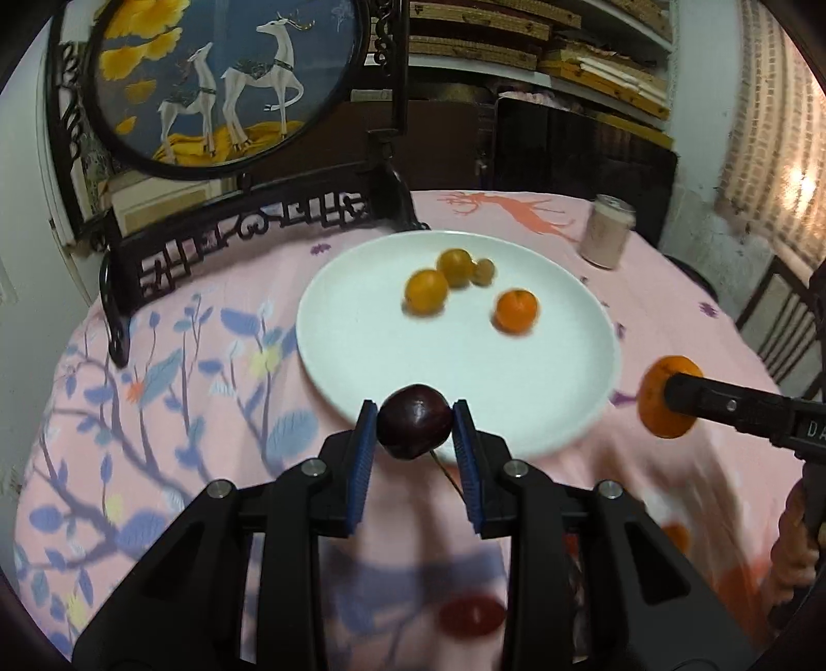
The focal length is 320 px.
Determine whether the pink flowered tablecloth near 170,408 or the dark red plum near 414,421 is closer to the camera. dark red plum
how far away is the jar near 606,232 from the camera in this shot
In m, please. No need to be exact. 0.34
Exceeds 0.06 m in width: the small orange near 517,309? Nope.
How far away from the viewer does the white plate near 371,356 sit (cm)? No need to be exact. 24
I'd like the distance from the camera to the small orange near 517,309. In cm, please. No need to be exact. 25
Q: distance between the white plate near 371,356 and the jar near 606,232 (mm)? 330
